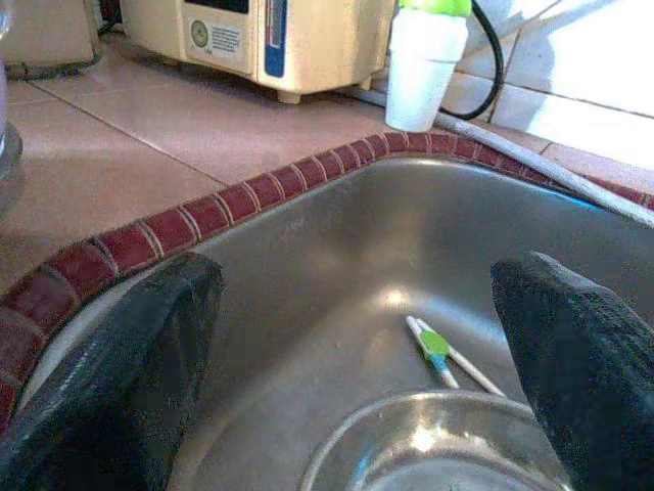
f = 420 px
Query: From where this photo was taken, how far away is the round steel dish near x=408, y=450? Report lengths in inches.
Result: roughly 8.5 inches
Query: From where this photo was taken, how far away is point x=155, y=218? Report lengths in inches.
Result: roughly 6.8 inches
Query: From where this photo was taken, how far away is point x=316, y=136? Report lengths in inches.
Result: roughly 11.3 inches
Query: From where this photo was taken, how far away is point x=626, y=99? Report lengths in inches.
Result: roughly 12.4 inches
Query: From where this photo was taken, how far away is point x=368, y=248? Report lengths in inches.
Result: roughly 12.3 inches
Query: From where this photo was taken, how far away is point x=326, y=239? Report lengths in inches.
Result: roughly 10.7 inches
